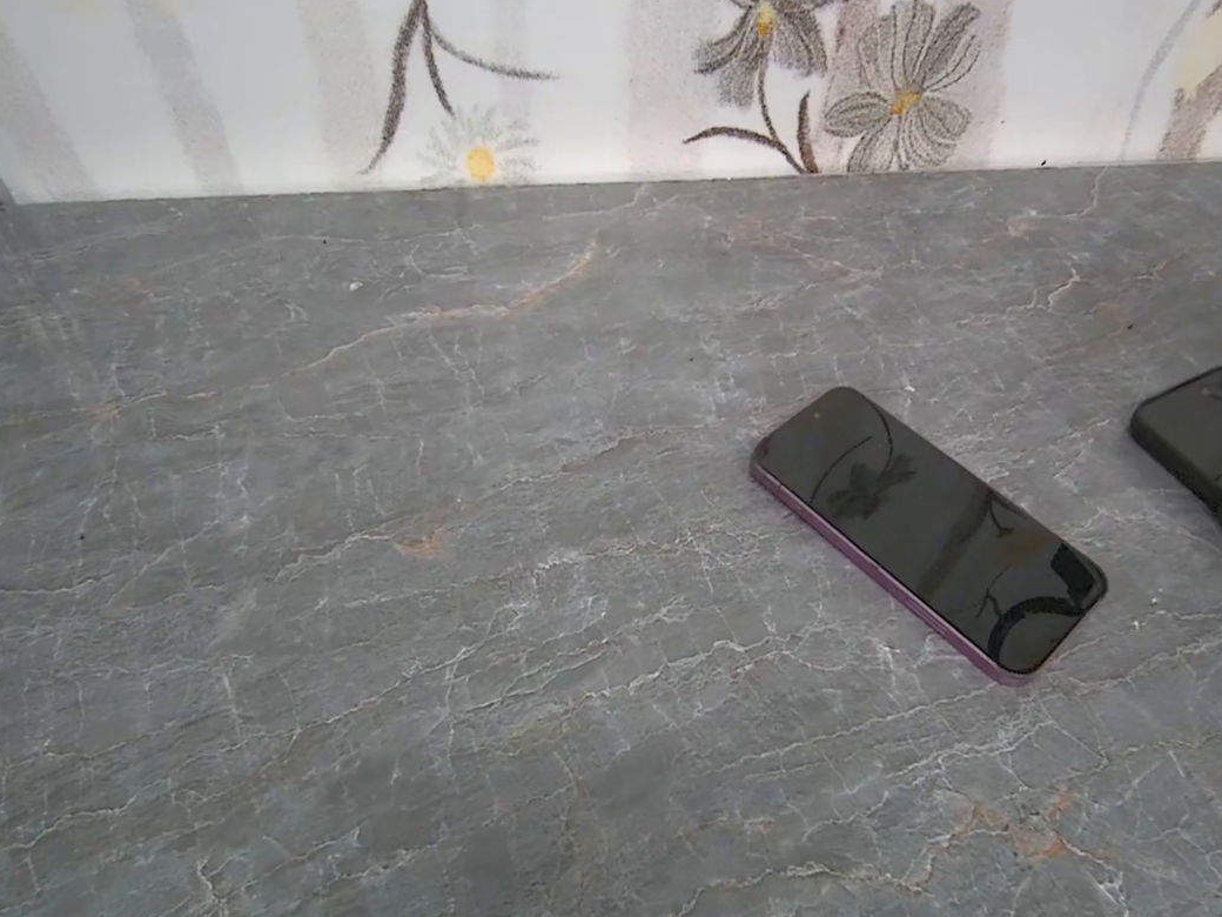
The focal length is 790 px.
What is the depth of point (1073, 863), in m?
0.26
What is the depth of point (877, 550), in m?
0.32
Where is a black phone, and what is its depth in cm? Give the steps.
Location: (1002, 588)
Endpoints: (795, 415), (1065, 638)
Apparent size = √((1065 − 795)² + (638 − 415)²) = 350 px
Physical size ≈ 14.2 cm
Depth = focal length × physical size ÷ apparent size = 790 × 14.2 ÷ 350 = 32.1 cm
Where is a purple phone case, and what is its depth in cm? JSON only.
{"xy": [760, 475], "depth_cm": 34.9}
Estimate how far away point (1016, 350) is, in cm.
41.3
